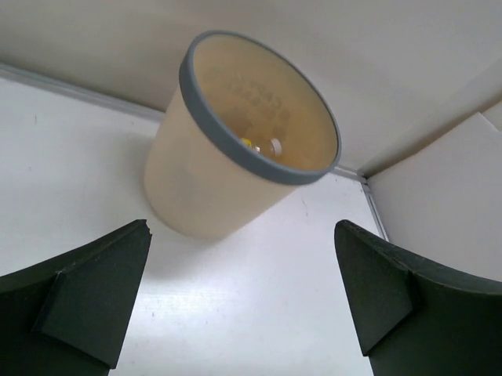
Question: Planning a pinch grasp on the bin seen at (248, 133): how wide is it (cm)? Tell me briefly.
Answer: My estimate is 22 centimetres.

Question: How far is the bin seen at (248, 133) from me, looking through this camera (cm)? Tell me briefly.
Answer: 57 centimetres from the camera.

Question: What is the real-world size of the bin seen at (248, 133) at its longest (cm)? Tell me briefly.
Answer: Approximately 31 centimetres.

